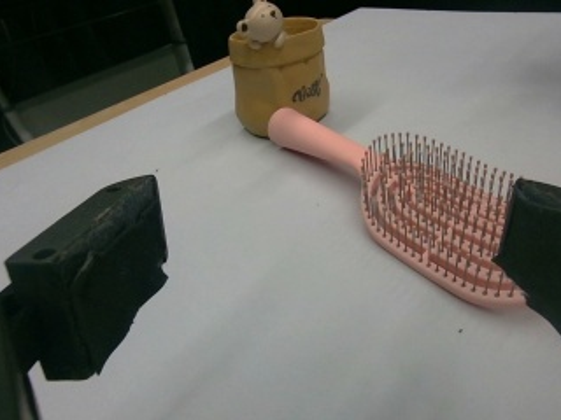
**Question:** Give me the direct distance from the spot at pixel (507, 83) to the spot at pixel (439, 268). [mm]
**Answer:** approx 257 millimeters

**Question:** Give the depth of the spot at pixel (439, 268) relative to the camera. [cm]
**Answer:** 18.1 centimeters or so.

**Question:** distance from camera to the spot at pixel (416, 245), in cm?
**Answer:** Roughly 19.1 centimeters from the viewpoint.

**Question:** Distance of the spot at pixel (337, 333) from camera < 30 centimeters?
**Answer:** yep

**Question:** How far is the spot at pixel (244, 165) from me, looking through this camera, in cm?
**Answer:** The camera is 29.8 centimeters from the spot at pixel (244, 165).

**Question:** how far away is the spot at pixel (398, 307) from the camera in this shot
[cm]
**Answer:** I'd say 17.4 centimeters.

